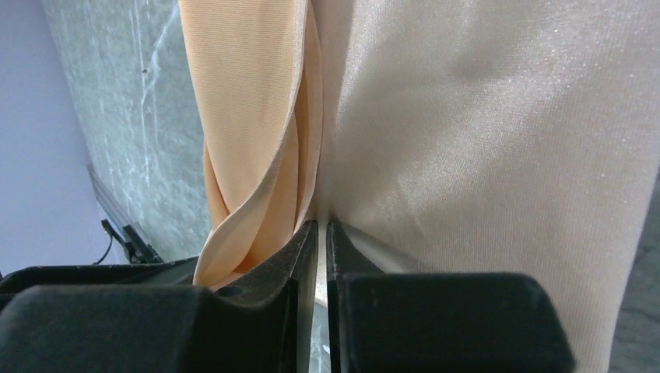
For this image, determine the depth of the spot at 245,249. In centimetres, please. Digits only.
15
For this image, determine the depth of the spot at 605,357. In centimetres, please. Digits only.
9
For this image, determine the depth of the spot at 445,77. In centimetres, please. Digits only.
10
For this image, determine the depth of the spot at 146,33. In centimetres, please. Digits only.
24
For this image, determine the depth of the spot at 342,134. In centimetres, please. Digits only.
13
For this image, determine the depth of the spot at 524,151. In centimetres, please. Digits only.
9
